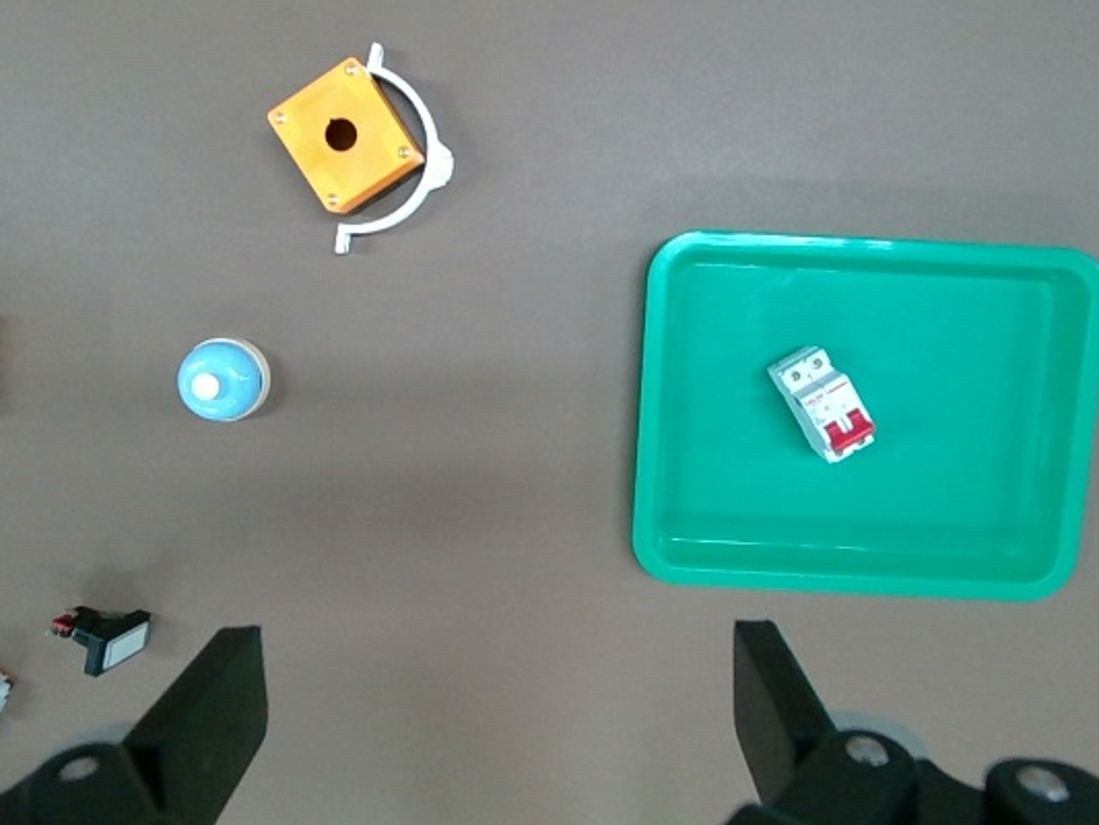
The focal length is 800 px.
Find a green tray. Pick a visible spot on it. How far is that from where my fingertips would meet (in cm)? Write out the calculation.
Where the fingertips would meet: at (499, 638), depth ≈ 16.4 cm
Green tray: at (970, 345), depth ≈ 59.2 cm
Ahead = object depth - fingertip depth = 59.2 - 16.4 = 42.8 cm
Right of the fingertips ≈ 32.3 cm
Down from the fingertips ≈ -6.1 cm
Straight-line distance = √(ahead² + right² + down²) = √(42.8² + 32.3² + (-6.1)²) = 54.0 cm
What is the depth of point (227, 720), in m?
0.132
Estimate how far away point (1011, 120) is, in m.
0.574
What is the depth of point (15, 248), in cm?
61.0
